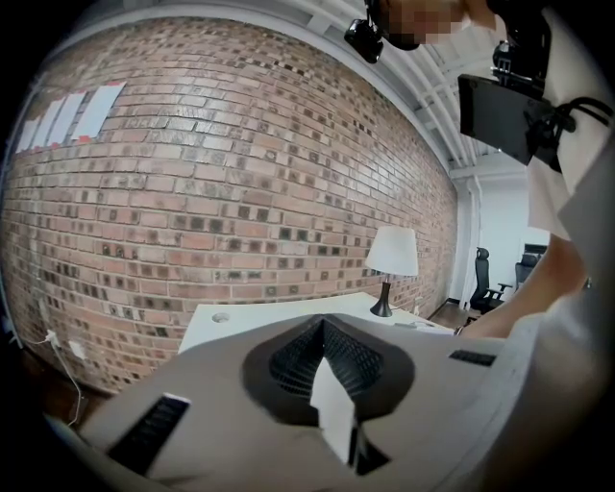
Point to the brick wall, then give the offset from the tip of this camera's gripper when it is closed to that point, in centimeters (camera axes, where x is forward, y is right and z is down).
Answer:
(240, 173), offset (35.5, -27.2, -30.2)

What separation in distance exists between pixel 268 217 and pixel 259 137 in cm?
32.4

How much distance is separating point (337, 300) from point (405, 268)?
1.118ft

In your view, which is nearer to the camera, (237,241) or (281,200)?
(237,241)

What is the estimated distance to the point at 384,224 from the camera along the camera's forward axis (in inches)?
34.13

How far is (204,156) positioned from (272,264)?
1.566ft

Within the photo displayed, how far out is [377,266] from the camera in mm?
485

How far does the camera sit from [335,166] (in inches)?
25.89

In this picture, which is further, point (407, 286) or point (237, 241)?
point (407, 286)

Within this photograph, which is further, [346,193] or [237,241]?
[346,193]

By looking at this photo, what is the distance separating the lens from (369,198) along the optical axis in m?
0.782

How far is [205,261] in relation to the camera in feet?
1.413

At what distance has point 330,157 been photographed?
2.091 ft

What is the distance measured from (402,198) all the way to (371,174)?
37.0cm

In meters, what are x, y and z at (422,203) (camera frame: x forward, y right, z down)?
(1.148, 1.015, -0.363)

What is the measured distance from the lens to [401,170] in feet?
3.102

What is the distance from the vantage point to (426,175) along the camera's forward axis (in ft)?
3.935

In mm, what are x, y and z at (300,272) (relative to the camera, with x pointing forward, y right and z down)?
(610, -57, 131)
